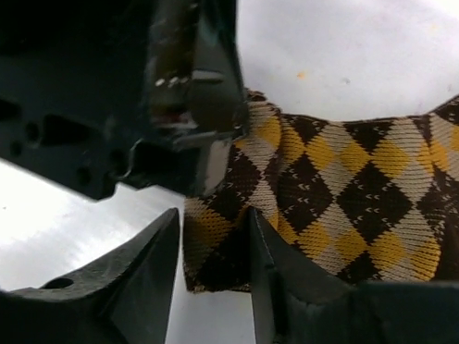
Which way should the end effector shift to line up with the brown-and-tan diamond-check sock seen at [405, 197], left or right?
right
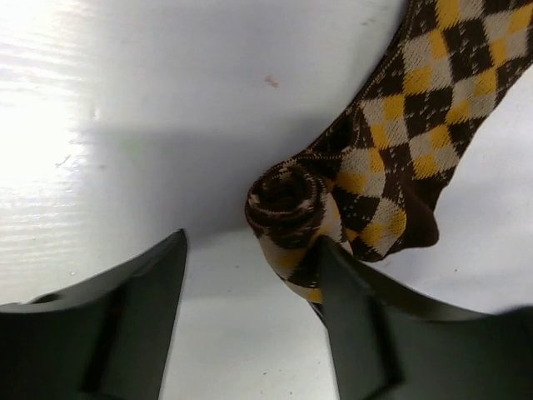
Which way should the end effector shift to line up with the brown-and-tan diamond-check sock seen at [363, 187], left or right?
right
